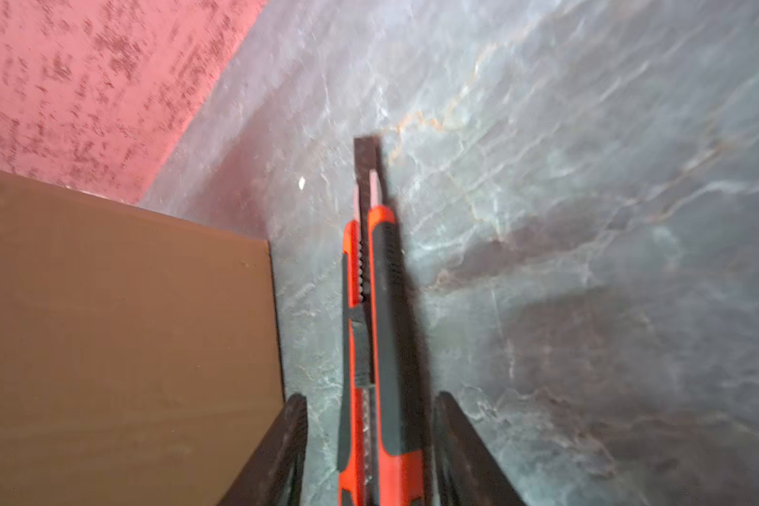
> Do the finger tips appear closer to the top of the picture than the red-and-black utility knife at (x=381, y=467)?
yes
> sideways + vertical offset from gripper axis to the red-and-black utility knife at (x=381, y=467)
right: 0.3 inches; down: 1.6 inches
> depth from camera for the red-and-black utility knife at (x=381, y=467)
about 4.7 inches
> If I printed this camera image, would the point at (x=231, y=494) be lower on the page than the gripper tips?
yes
